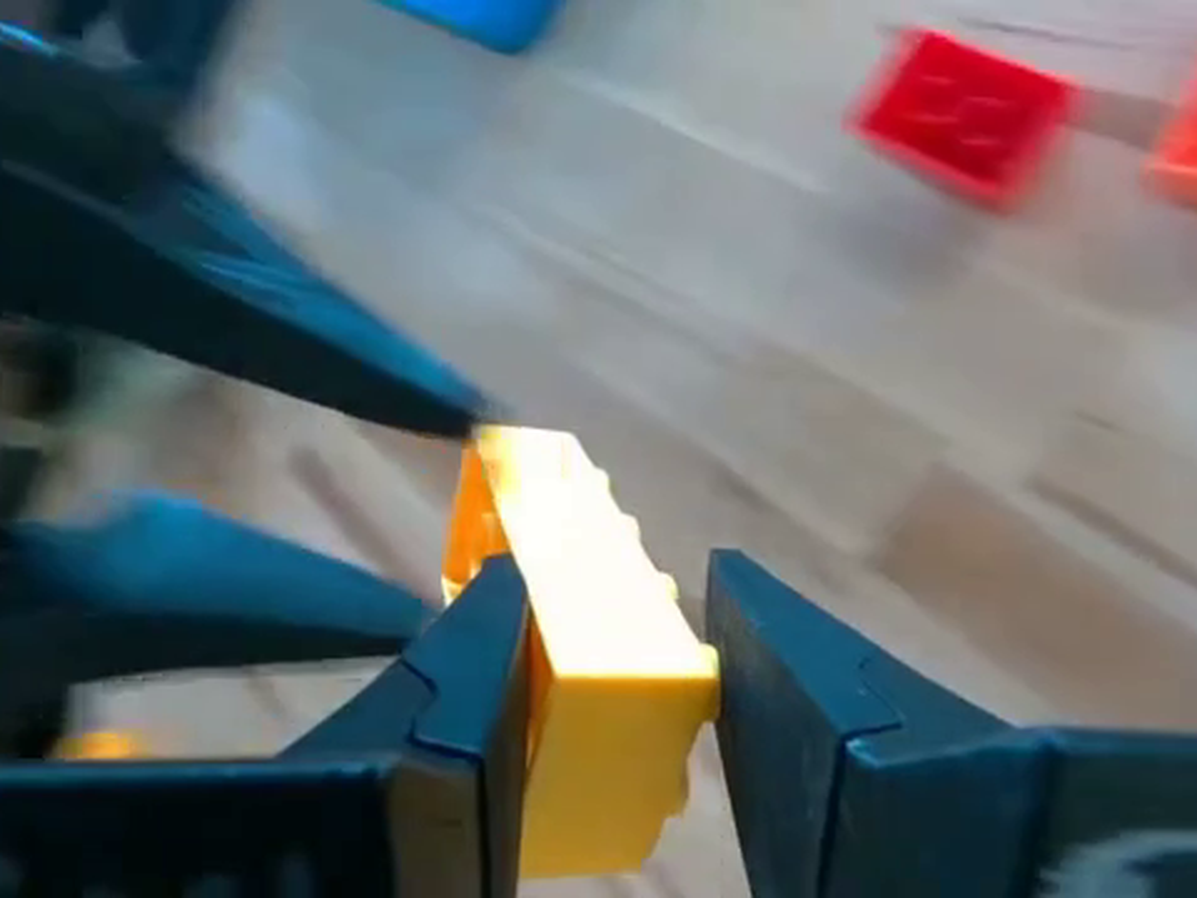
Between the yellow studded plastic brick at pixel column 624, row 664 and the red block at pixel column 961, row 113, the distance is 21 centimetres.
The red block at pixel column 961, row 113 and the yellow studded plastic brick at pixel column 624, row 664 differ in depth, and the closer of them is the yellow studded plastic brick.
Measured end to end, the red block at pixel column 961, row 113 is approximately 5 centimetres.
